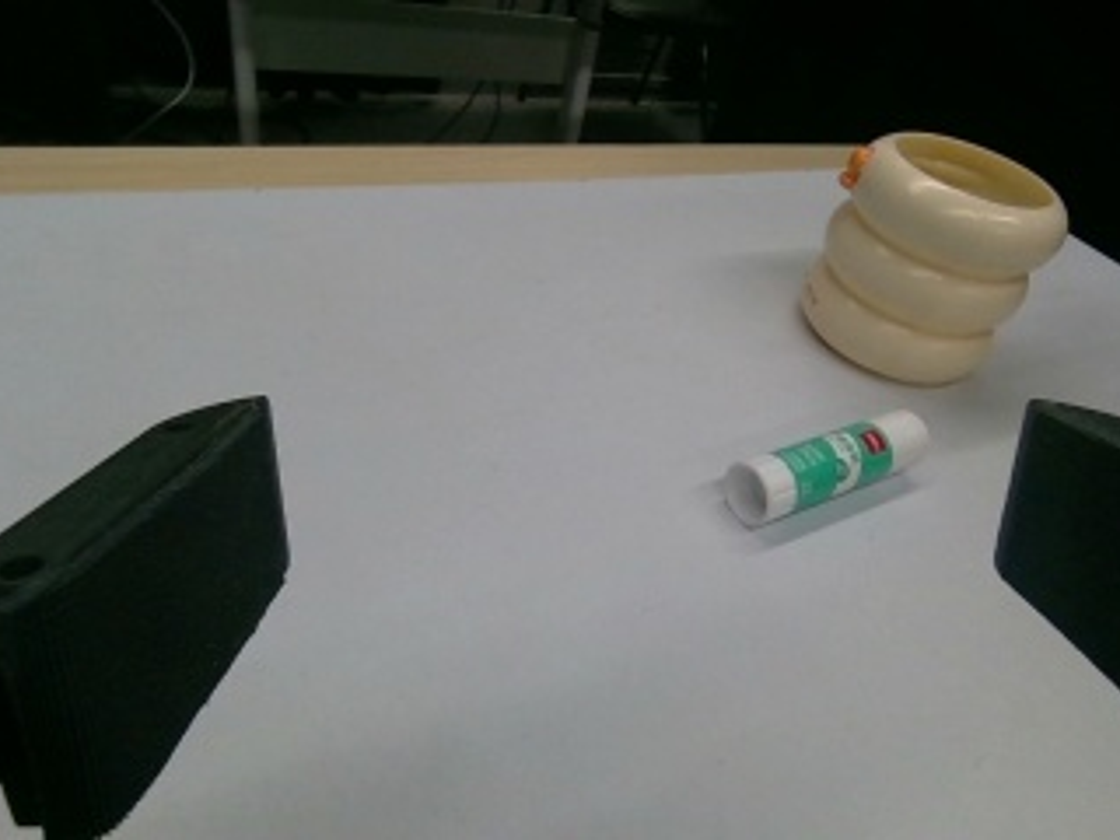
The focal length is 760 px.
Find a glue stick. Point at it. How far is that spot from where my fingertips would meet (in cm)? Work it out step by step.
Where the fingertips would meet: pixel (659, 434), depth: about 11.2 cm
Glue stick: pixel (789, 481), depth: about 28.7 cm
Ahead = object depth - fingertip depth = 28.7 - 11.2 = 17.5 cm
Right of the fingertips: about 6.4 cm
Down from the fingertips: about 2.1 cm
Straight-line distance = sqrt(ahead^2 + right^2 + down^2) = sqrt(17.5^2 + 6.4^2 + 2.1^2) = 18.8 cm
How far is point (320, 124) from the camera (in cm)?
192.5
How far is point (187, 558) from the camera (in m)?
0.07
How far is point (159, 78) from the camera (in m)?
1.65
